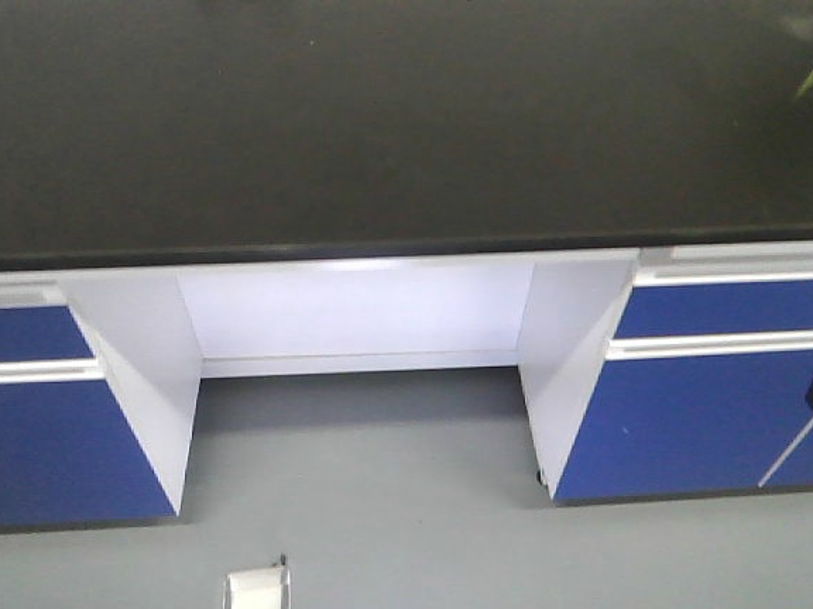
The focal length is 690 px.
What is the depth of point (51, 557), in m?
1.337
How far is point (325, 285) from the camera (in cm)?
134.1
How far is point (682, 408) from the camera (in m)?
1.089
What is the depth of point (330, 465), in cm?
144.4
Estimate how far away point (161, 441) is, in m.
1.169
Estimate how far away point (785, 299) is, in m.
0.899
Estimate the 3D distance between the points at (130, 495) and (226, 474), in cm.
25.2
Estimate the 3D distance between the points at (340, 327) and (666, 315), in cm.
71.3
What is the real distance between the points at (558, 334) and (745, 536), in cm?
57.9
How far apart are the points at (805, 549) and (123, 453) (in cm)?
122.9
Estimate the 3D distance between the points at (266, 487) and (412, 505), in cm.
30.5
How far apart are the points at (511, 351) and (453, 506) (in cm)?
36.0
